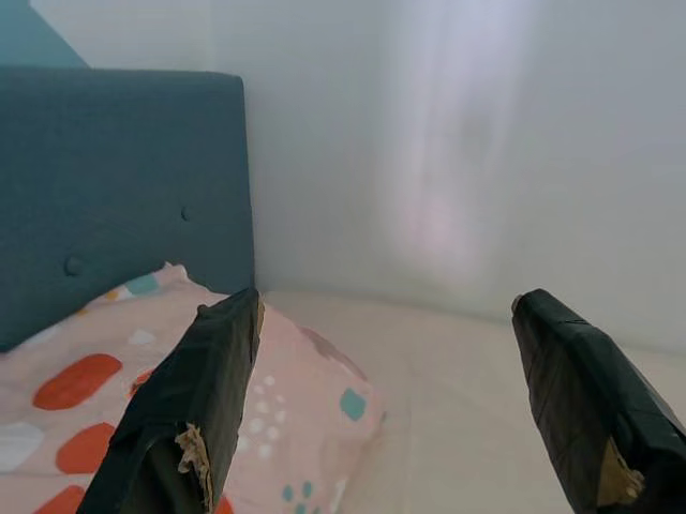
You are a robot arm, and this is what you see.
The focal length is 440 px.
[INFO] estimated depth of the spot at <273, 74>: 82cm
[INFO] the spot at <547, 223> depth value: 79cm
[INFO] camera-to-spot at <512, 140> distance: 76cm
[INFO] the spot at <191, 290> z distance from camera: 58cm
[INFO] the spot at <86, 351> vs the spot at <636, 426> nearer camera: the spot at <636, 426>
